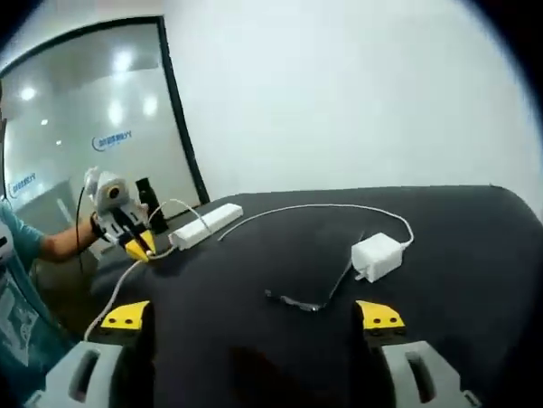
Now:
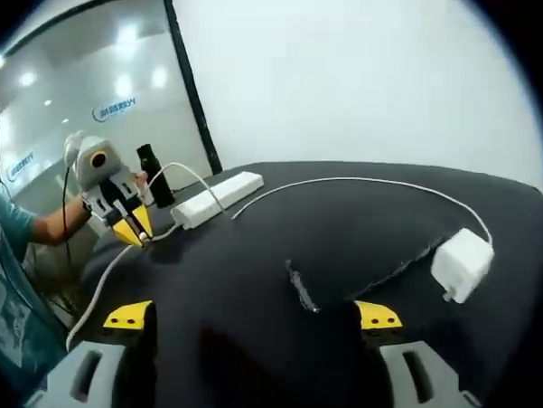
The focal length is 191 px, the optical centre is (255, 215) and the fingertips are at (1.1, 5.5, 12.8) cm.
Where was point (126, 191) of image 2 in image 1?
[134, 219]
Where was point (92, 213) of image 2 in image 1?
[106, 235]
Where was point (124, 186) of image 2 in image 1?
[132, 215]
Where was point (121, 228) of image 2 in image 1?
[132, 246]
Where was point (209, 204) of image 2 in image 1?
[200, 230]
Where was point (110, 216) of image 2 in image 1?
[122, 237]
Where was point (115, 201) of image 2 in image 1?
[124, 226]
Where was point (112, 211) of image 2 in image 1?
[124, 233]
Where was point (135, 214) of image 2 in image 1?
[142, 237]
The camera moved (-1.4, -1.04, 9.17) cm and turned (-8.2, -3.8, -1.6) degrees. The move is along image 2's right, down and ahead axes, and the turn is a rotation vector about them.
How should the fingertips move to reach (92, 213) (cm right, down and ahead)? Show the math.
Match in image 1: (106, 235)
Lens distortion: too large to triangulate
Depth by eye ≈ 19.2 cm
Right of the camera ≈ -22.5 cm
Down from the camera ≈ -0.2 cm
From the fingertips = (right, down, depth) - fingertips = (-22.5, -0.2, 19.2) - (1.1, 5.5, 12.8) = (-23.6, -5.7, 6.4) cm
Between the fingers? no
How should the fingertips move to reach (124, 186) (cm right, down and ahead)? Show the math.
Match in image 1: (132, 215)
Lens distortion: too large to triangulate
Depth by eye ≈ 23.2 cm
Right of the camera ≈ -19.5 cm
Down from the camera ≈ -4.3 cm
From the fingertips = (right, down, depth) - fingertips = (-19.5, -4.3, 23.2) - (1.1, 5.5, 12.8) = (-20.6, -9.8, 10.4) cm
Between the fingers? no
